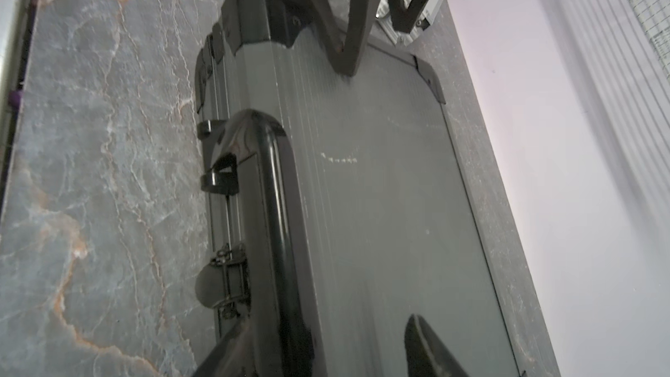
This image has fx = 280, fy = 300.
**How far is the glossy black handle at [275, 213] displaced sideways from the gripper fingers?
Options: 21 millimeters to the right | 21 millimeters to the left**
21 millimeters to the left

**how far in front of the tool tip is the glossy black handle at [275, 213], along the approach
Options: 15 millimeters | 29 millimeters | 7 millimeters**
29 millimeters

